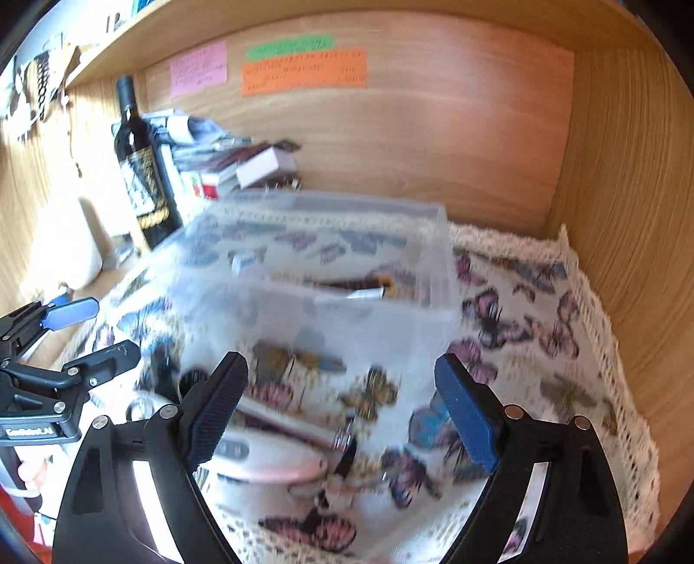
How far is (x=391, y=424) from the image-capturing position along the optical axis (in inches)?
6.51

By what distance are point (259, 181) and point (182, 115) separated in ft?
0.543

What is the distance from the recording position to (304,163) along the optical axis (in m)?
0.407

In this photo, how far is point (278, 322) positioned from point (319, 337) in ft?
0.108

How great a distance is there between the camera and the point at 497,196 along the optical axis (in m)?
0.351

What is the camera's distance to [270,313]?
19.3 centimetres

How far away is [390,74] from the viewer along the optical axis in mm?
282

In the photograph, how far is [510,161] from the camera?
30.9cm

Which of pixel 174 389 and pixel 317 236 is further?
pixel 317 236

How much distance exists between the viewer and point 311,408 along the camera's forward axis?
0.575 ft

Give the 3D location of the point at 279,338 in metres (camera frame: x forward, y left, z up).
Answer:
(0.213, 0.050, -0.042)

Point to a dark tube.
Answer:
(356, 289)

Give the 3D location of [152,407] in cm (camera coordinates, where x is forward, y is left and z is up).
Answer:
(13.4, 12.8, -8.1)

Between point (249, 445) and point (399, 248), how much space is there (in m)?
0.271

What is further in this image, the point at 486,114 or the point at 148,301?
the point at 486,114

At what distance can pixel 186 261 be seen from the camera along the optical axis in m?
0.309

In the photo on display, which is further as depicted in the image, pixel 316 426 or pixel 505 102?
pixel 505 102

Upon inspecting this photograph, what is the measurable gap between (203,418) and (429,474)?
144mm
